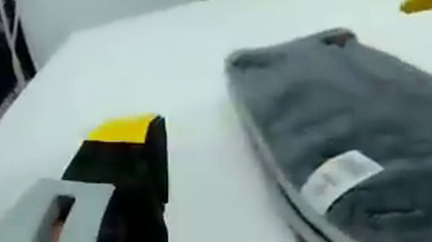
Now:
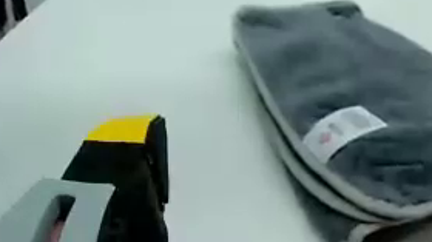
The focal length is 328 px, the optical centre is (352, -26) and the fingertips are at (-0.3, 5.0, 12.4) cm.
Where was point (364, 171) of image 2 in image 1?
[362, 221]
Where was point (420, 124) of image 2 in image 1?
[418, 163]
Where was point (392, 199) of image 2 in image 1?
out of view
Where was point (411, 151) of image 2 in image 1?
[409, 196]
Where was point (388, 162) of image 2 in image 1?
[386, 210]
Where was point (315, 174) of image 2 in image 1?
[314, 228]
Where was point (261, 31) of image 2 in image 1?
[253, 75]
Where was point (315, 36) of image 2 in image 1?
[308, 74]
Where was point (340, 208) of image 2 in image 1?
out of view
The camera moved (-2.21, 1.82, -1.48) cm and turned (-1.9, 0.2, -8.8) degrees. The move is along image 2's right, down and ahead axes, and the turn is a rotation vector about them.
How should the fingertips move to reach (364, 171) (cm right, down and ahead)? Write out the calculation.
Same point in image 1: (362, 221)
Lens distortion: too large to triangulate
Estimated depth ≈ 15.7 cm
Right of the camera ≈ 0.7 cm
Down from the camera ≈ 10.8 cm
From the fingertips = (right, down, depth) - fingertips = (0.7, 10.8, 15.7) - (-0.3, 5.0, 12.4) = (1.0, 5.8, 3.3) cm
Would the fingertips close on that exact spot? no
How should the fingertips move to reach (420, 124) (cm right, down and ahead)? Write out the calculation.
Same point in image 1: (418, 163)
Lens distortion: noticeable, but triangulation still works here
Corrected for the turn = (418, 163) rotated by (1.9, -0.2, 8.8) degrees = (387, 156)
Parallax in x = 387 - 420 = -33 px
Pixels from centre = 387 - 352 = 35 px
Depth = (focal length · move right - pixels from centre · move ahead) / parallax = (328 · (-2.21) - 35 · (-1.48)) / (-33) = (-724.88 - (-51.8)) / (-33) = -673.08 / (-33) = 20.4 cm
Right of the camera ≈ 4.7 cm
Down from the camera ≈ 10.2 cm
From the fingertips = (right, down, depth) - fingertips = (4.7, 10.2, 20.4) - (-0.3, 5.0, 12.4) = (5.0, 5.2, 8.0) cm
Would the fingertips close on that exact spot? no
